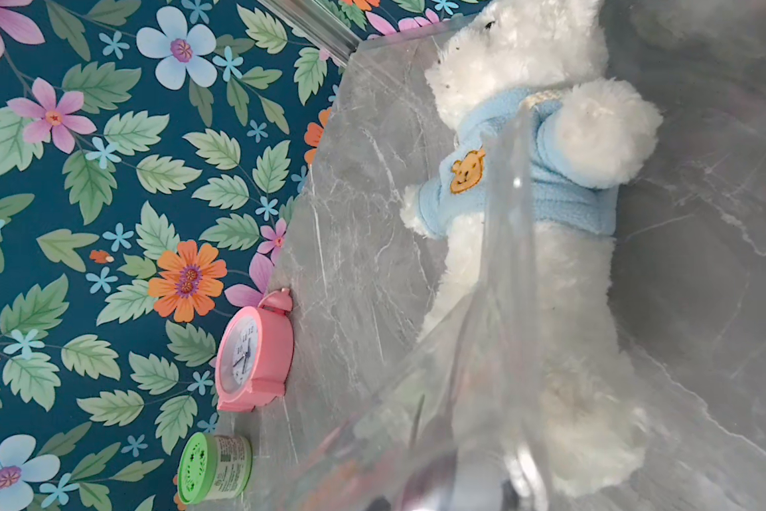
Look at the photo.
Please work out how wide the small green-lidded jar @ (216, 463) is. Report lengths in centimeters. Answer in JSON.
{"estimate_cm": 8.1}
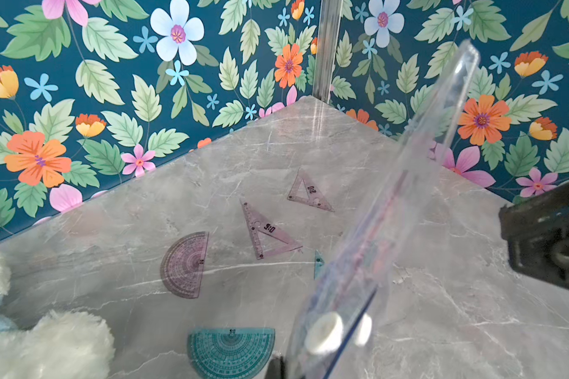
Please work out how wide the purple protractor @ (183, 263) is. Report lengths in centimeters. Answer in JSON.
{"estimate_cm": 5.8}
